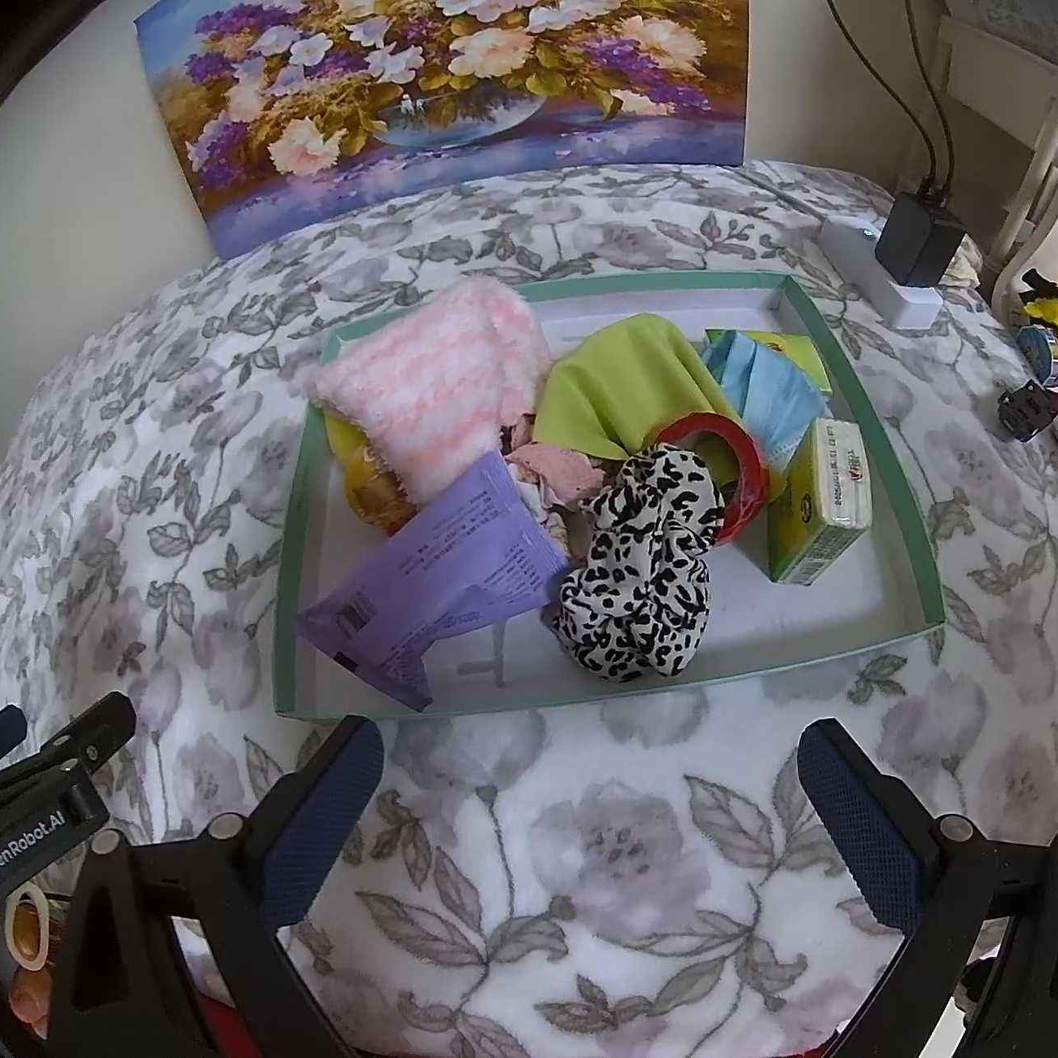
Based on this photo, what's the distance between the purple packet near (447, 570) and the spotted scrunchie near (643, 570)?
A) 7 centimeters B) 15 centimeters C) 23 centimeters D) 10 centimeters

A

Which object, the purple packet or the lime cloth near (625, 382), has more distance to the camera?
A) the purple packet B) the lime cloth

B

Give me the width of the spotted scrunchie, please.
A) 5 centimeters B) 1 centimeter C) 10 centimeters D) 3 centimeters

A

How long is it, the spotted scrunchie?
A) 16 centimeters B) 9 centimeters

B

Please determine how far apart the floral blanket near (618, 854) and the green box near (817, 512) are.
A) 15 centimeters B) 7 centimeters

A

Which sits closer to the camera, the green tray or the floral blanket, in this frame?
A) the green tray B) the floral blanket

B

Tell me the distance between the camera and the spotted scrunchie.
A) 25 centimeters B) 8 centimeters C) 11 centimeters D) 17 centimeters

D

